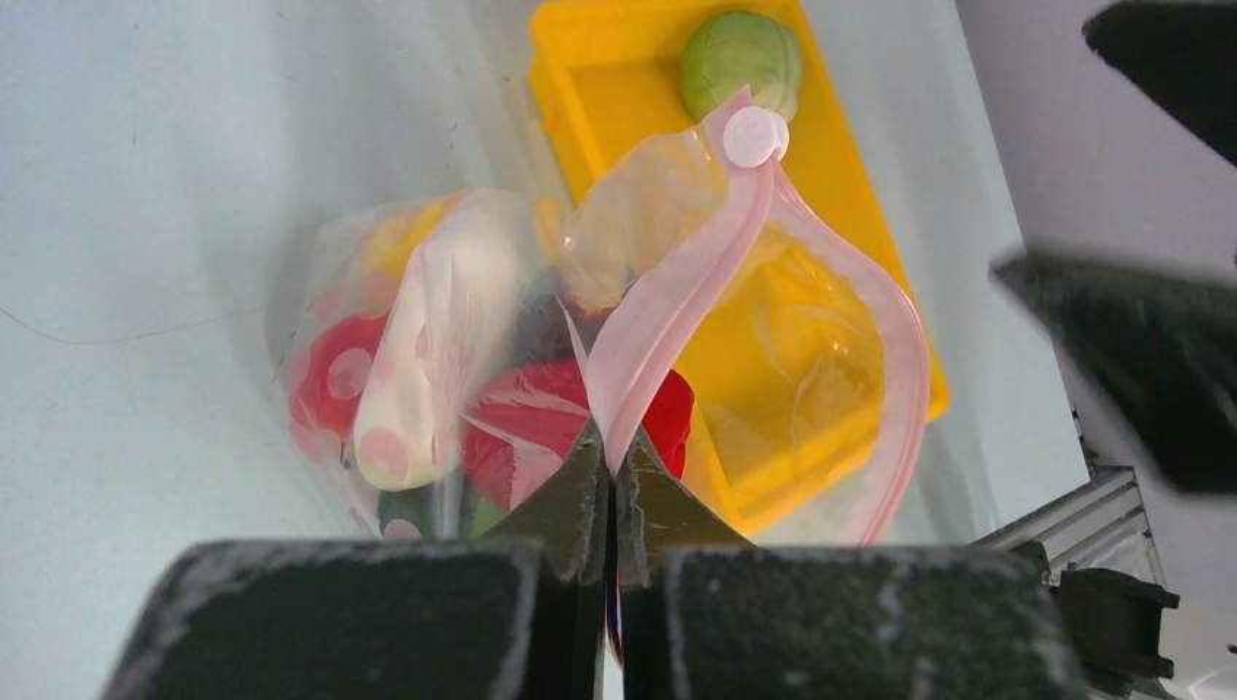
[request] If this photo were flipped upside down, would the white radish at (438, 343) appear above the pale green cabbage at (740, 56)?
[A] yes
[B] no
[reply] A
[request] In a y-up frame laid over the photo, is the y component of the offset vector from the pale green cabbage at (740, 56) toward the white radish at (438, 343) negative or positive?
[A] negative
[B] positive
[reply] A
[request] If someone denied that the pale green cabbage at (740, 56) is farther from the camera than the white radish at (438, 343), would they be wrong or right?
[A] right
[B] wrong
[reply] B
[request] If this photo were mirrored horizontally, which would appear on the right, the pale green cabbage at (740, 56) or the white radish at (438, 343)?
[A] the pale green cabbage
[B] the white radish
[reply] B
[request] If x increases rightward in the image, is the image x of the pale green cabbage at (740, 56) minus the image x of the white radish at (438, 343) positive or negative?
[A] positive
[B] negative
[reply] A
